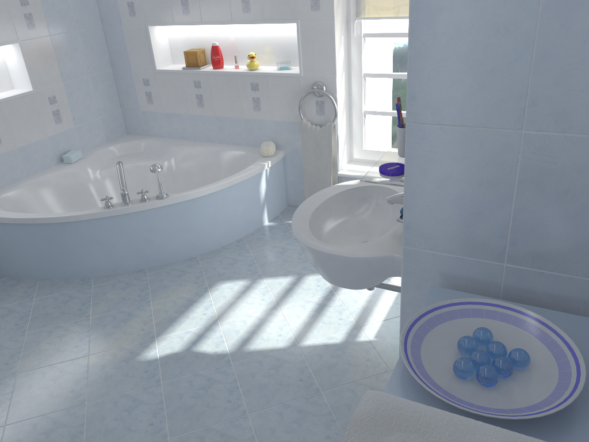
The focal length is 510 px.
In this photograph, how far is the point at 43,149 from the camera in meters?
3.72

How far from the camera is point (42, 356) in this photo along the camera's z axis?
2580mm

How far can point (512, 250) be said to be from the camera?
1.21 meters

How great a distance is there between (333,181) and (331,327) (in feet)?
4.35

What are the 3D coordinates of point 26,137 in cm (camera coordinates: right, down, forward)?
(-188, -58, 359)

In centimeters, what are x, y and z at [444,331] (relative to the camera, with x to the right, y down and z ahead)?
(33, 24, 112)

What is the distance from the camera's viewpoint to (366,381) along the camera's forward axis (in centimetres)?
227

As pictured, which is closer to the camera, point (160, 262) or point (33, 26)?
point (160, 262)

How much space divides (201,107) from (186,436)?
2566 mm

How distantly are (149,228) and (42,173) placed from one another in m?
1.13

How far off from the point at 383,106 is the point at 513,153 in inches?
96.6

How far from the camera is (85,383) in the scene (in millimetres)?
2387

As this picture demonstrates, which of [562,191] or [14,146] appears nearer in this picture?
[562,191]

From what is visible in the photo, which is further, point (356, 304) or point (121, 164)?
point (121, 164)

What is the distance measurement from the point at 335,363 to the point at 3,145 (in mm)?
2674

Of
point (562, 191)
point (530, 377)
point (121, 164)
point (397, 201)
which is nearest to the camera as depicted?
point (530, 377)

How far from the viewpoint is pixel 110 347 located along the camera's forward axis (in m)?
2.60

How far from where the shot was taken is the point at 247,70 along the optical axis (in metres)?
3.65

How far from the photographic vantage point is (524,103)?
1060 millimetres

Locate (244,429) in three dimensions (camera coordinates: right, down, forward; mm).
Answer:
(-206, 852, 2090)

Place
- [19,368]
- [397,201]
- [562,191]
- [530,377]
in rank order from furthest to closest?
[19,368] > [397,201] > [562,191] > [530,377]

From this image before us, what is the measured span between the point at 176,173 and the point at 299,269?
1436 mm

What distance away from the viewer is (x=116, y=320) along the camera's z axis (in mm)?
2805
